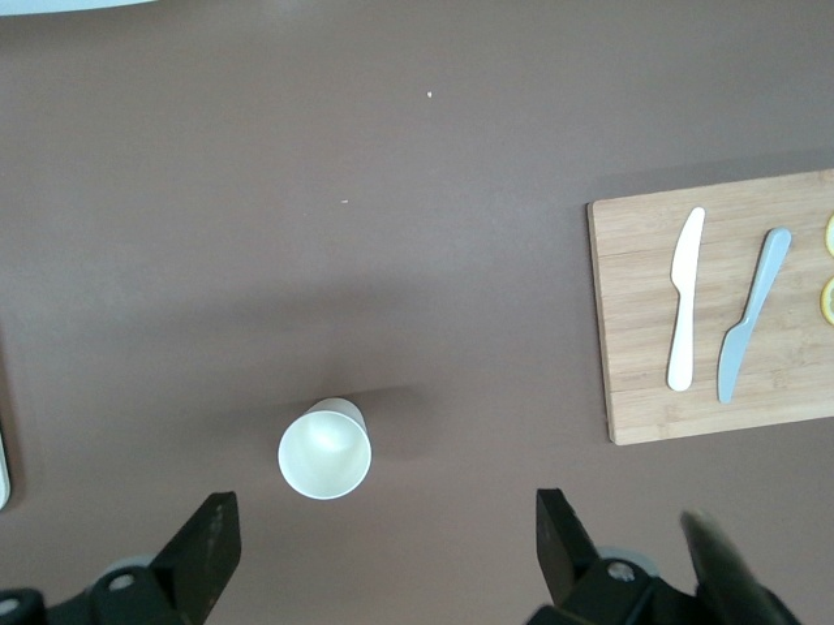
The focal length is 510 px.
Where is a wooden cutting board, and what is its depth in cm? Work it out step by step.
Location: (786, 376)
Edges: (706, 186), (738, 427)
Apparent span = sqrt((738 - 706)^2 + (427 - 186)^2) = 243 px
Actual span ≈ 23.8 cm
Distance = focal length * actual span / apparent span = 510 * 23.8 / 243 = 50.0 cm
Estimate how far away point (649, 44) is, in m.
0.47
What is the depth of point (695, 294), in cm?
47.8
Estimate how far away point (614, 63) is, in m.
0.47
